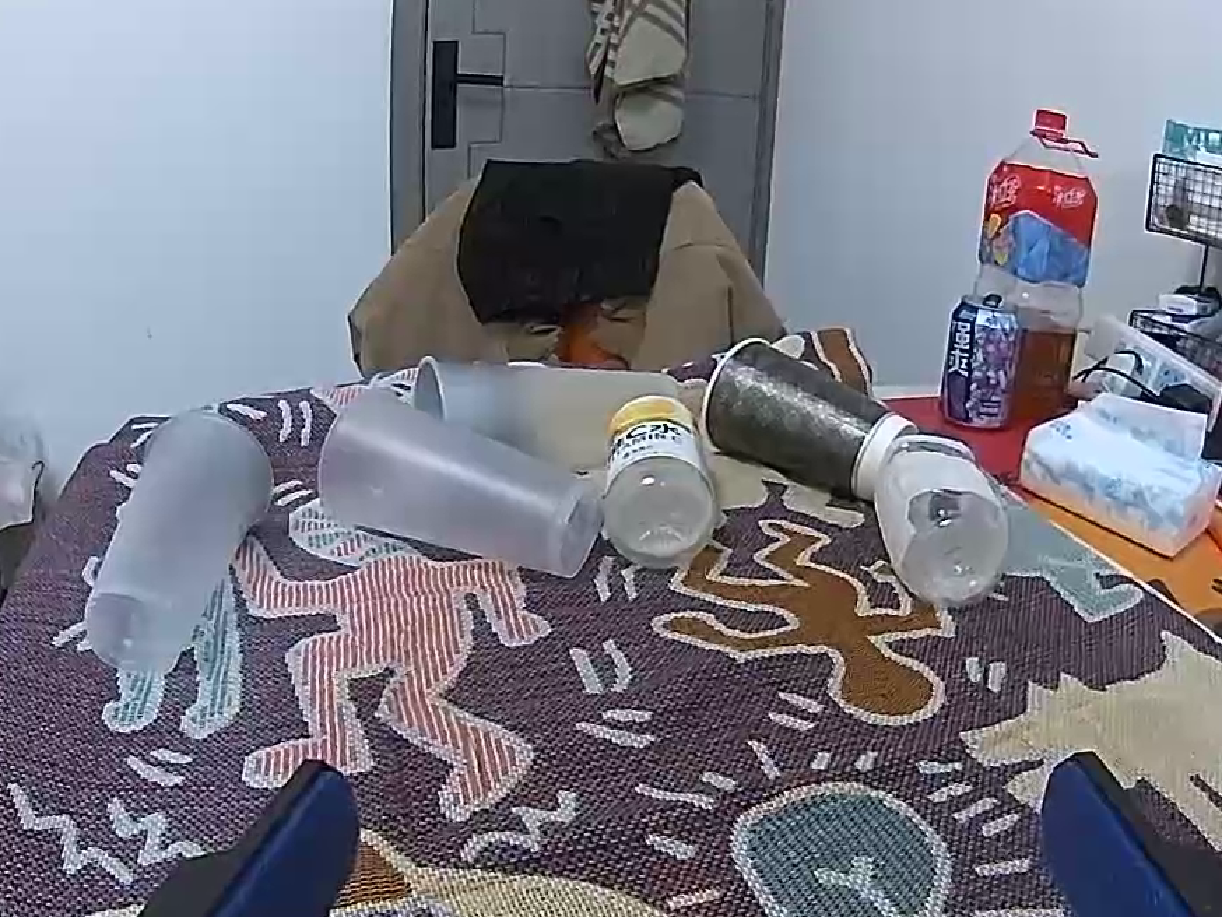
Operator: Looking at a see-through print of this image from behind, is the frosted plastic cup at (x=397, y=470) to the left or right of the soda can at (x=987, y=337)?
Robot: right
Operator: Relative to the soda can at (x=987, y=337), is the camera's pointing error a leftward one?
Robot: yes
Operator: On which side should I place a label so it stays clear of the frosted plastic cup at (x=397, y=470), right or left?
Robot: right
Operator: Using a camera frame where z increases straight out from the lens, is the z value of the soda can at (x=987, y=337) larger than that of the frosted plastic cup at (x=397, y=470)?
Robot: yes
